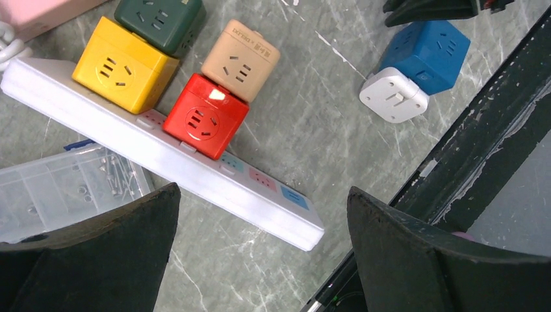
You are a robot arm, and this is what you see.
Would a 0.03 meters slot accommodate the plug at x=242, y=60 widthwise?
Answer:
No.
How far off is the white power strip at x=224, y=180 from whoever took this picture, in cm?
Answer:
25.3 centimeters.
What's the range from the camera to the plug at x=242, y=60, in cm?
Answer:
25.7 centimeters from the camera.
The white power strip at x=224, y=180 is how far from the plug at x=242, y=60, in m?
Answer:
Best guess: 0.111 meters.
